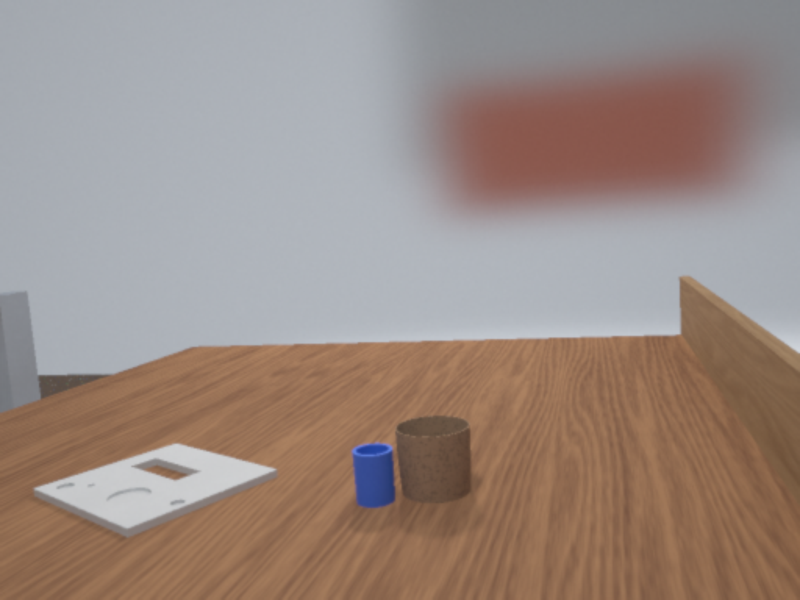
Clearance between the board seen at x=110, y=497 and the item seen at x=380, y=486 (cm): 12
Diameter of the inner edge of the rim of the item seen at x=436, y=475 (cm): 7
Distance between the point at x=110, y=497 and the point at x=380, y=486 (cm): 29
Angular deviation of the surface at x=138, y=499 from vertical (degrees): 86
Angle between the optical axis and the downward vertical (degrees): 84
